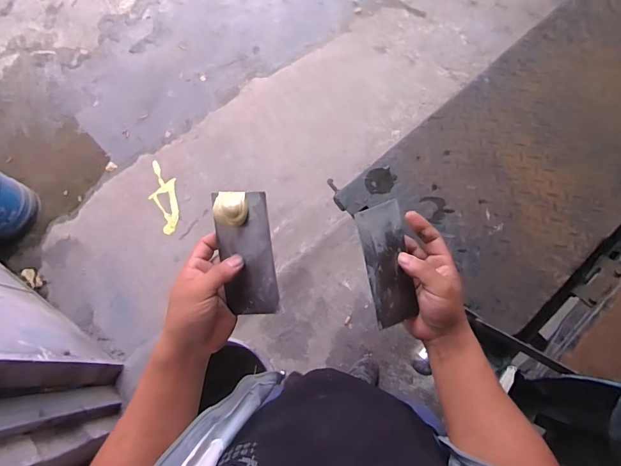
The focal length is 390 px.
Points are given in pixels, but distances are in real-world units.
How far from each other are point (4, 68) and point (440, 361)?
2688mm

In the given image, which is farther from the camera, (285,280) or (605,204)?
(285,280)

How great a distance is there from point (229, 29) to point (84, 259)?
1.427 m

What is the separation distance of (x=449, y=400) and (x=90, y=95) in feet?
7.420

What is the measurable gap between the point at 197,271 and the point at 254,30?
82.93 inches

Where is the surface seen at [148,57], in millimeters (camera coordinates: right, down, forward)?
(-881, -949, 2121)

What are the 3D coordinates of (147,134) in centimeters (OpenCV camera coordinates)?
(-82.1, -49.7, 196.9)

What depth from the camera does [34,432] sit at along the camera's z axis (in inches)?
39.63

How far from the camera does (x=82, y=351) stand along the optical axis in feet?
3.951

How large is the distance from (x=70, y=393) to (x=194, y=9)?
2.052m

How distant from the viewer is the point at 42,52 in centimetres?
218.5

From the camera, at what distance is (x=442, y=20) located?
203.1 cm

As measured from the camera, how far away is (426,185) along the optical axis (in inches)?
34.12

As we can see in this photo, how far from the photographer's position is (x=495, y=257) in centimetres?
81.4

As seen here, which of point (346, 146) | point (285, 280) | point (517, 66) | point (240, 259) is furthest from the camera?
point (346, 146)

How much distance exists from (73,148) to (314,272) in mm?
1401

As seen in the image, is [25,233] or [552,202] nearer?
[552,202]

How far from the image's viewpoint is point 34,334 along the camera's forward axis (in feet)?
3.606

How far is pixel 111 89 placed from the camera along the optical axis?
2074 millimetres

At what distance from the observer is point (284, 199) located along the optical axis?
1640mm

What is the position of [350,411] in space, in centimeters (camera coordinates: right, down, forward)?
(4.3, 19.3, 42.2)

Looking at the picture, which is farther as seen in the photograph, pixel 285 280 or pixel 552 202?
pixel 285 280

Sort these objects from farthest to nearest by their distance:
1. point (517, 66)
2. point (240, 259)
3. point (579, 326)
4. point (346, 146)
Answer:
1. point (346, 146)
2. point (517, 66)
3. point (579, 326)
4. point (240, 259)
